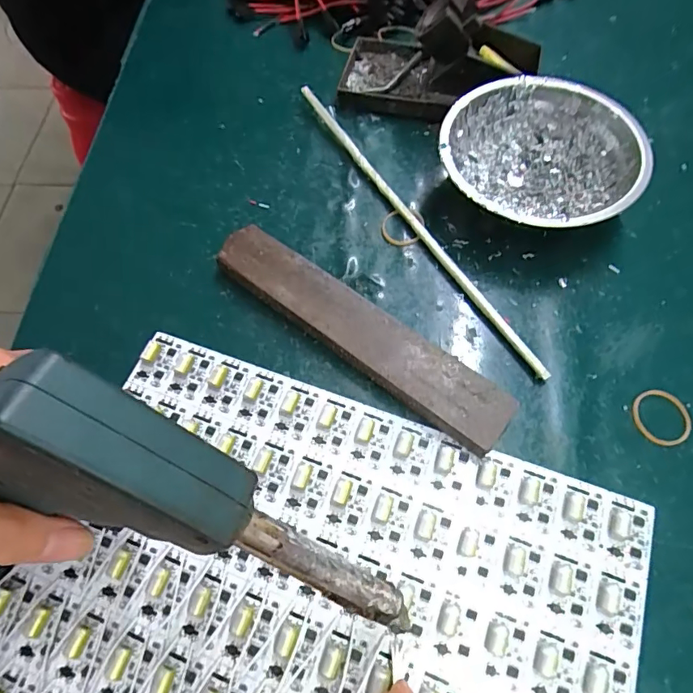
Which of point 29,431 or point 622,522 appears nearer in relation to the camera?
point 29,431

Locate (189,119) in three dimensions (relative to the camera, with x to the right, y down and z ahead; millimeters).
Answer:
(-125, -181, 383)

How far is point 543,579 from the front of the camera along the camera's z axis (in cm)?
22.9

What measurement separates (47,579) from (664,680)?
292mm

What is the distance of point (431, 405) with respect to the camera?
9.92 inches

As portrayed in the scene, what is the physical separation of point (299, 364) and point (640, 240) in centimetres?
23.4

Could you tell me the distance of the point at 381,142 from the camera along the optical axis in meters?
0.36

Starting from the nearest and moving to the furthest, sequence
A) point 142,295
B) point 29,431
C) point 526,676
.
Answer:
point 29,431 < point 526,676 < point 142,295

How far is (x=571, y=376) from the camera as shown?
0.27 metres

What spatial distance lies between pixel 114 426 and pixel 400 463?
0.15m

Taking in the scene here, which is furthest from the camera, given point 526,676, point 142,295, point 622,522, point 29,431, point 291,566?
point 142,295

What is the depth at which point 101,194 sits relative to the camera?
33.9 cm

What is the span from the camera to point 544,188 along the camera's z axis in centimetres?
32.1

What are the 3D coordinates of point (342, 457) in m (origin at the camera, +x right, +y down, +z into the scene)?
(-0.002, 0.060, 0.257)

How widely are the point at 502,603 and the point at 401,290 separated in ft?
0.58

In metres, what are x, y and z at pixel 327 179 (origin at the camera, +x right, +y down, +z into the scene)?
(-0.014, -0.119, 0.342)

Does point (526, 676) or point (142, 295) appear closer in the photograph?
point (526, 676)

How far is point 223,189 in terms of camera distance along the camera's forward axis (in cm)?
35.0

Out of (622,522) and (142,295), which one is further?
(142,295)

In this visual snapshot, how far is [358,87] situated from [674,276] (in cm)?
25.8

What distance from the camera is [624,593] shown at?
0.741ft

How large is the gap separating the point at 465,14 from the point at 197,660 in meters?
0.41

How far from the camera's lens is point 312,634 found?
22.3cm
